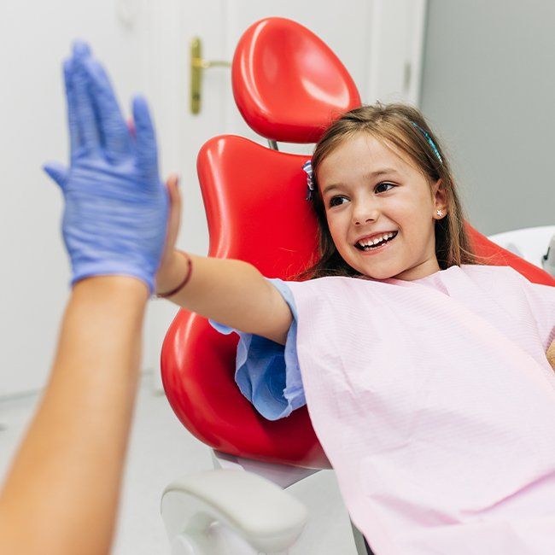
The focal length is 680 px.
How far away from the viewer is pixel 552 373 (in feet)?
3.01

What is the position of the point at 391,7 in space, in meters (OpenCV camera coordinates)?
(0.41, -0.96, 2.44)

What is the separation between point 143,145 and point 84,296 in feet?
0.41

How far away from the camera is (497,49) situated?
2.22 meters

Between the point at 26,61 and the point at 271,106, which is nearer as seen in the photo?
the point at 271,106

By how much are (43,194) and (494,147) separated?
1.45 m

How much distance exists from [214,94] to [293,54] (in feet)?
3.12

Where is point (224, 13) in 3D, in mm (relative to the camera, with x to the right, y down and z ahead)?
(-161, -812, 2104)

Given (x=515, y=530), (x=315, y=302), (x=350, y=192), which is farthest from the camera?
(x=350, y=192)

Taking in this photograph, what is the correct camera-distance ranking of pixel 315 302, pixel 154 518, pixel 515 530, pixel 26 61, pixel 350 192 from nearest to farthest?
1. pixel 515 530
2. pixel 315 302
3. pixel 350 192
4. pixel 154 518
5. pixel 26 61

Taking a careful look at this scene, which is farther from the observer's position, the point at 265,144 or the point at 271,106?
the point at 265,144

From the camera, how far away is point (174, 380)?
856 millimetres

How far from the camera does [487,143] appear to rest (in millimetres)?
2297

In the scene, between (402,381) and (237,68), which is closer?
(402,381)

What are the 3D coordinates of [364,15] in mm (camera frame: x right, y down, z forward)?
(304, -918, 2402)

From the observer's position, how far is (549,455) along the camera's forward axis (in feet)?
2.55

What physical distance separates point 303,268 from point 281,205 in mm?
106

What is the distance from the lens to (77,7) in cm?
199

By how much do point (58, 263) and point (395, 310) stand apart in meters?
1.47

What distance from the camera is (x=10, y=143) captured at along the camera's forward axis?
1973 millimetres

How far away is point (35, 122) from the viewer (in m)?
2.00

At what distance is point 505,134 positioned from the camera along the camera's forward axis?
224 centimetres

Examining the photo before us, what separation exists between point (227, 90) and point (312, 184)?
119cm
